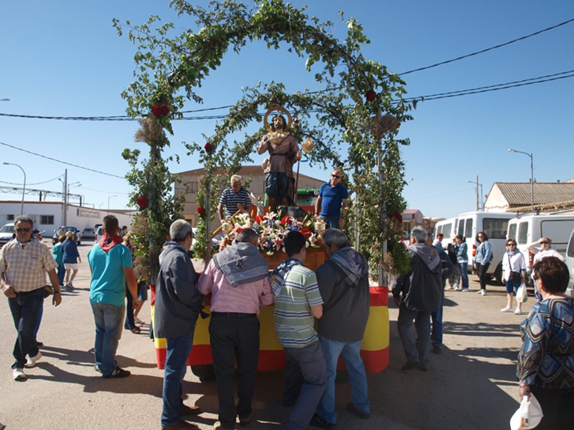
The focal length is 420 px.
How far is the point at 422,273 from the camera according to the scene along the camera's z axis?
565 cm

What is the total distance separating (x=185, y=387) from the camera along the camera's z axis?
4.96m

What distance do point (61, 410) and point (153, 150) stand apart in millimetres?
3403

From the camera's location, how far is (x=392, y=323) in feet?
28.5

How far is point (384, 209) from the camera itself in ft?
19.2

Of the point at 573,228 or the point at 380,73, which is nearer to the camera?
the point at 380,73

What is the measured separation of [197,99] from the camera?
6.50m

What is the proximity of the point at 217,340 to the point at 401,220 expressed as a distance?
3.13 m

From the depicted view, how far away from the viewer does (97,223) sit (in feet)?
202

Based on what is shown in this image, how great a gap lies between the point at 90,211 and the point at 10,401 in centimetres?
6117

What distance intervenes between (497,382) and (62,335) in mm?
6707

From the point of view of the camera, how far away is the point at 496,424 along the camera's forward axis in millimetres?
4047

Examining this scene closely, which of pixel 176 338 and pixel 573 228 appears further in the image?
pixel 573 228

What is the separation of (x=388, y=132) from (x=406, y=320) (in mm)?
2655

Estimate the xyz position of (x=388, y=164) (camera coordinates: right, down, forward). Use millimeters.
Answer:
(1431, -711, 5949)

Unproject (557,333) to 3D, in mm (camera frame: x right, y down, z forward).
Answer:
(1803, 787, 2797)

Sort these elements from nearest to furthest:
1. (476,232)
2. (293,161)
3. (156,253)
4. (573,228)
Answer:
(156,253) → (293,161) → (573,228) → (476,232)

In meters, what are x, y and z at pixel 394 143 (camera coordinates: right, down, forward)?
(1.53, -1.01, 5.98)

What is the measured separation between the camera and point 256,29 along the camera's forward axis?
20.4ft

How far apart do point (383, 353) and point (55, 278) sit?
4.32 meters

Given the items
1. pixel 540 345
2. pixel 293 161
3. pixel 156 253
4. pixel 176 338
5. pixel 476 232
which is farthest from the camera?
pixel 476 232

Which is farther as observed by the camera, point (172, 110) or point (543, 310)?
point (172, 110)

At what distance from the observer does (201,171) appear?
38.5 feet
